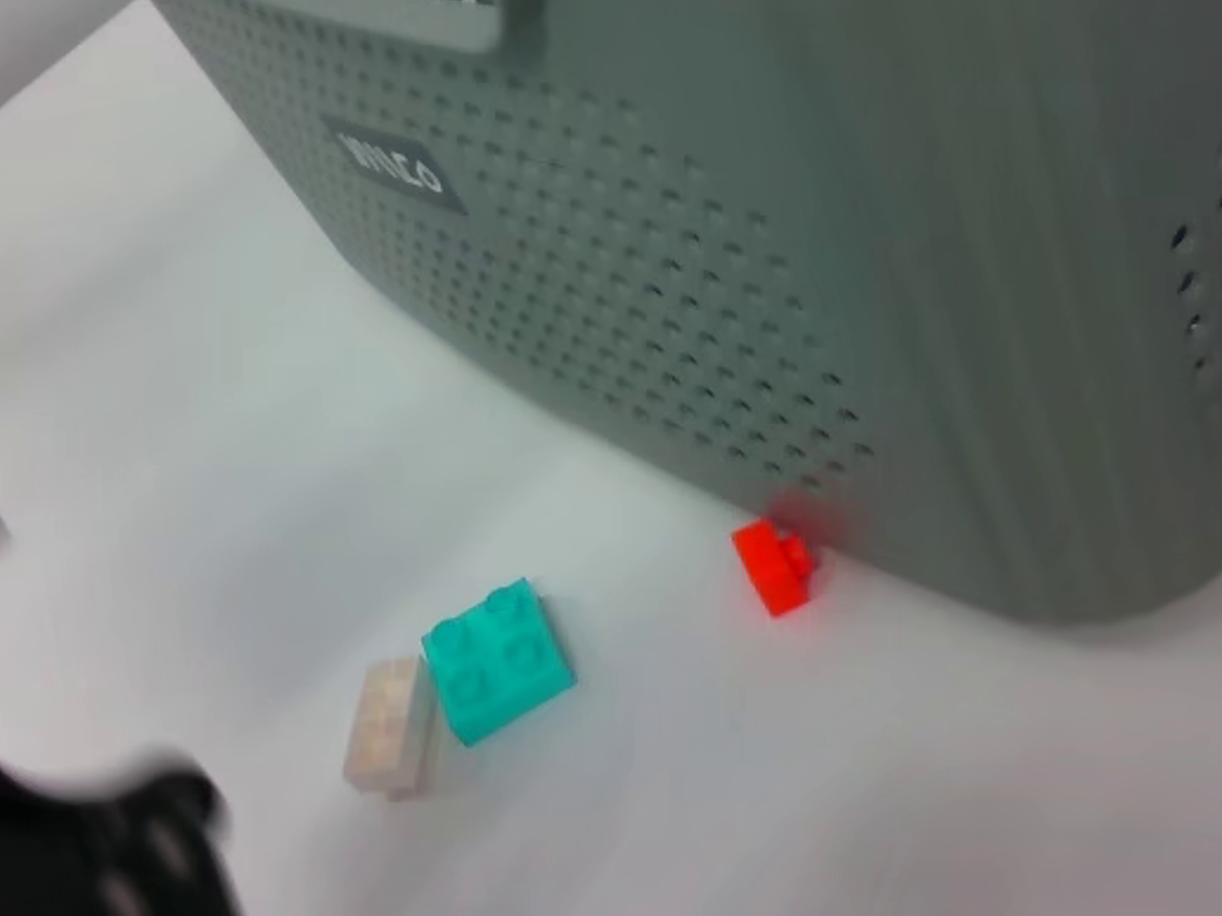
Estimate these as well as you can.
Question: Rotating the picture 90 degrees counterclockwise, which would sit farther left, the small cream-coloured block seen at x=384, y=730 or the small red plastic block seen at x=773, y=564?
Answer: the small red plastic block

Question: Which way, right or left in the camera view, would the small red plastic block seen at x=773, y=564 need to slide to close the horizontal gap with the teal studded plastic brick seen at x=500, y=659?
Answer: left

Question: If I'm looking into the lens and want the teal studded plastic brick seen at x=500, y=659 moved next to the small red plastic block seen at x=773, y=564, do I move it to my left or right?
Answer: left

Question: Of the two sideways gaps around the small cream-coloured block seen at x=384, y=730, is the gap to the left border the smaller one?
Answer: yes

